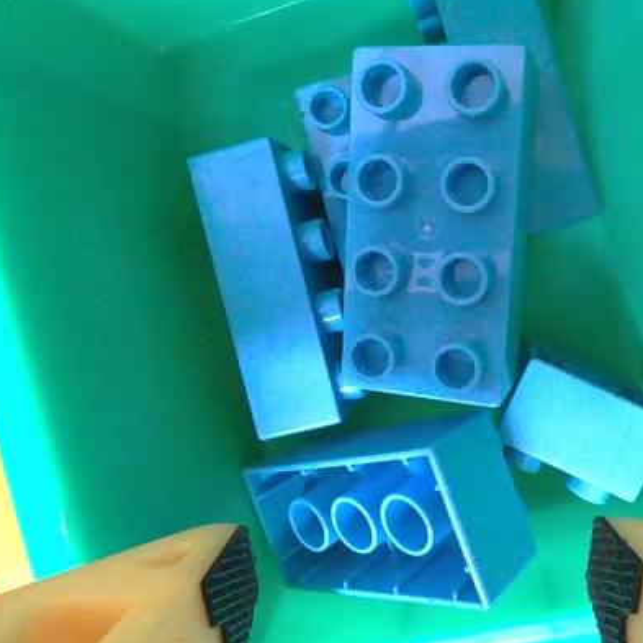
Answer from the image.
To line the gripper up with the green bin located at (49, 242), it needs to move 6 cm to the left.
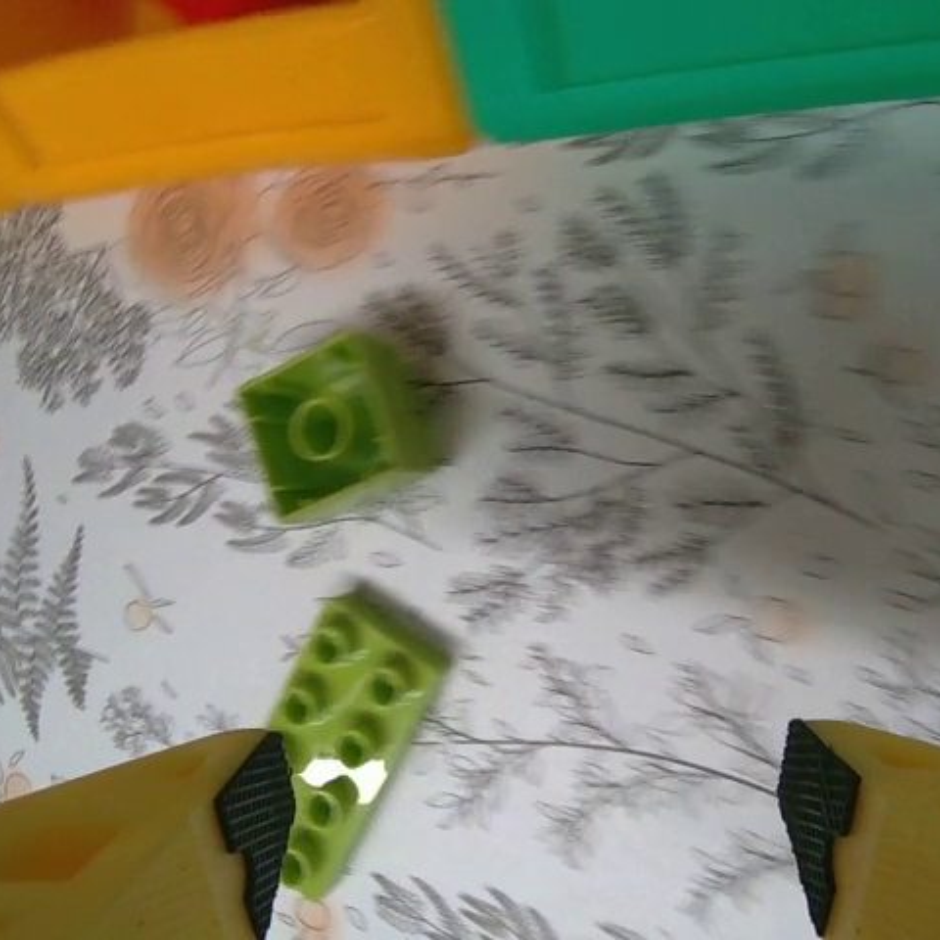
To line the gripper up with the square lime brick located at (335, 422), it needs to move 4 cm to the left.
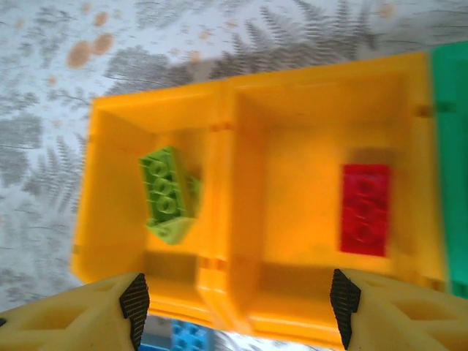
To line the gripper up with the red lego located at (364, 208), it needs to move 9 cm to the right.
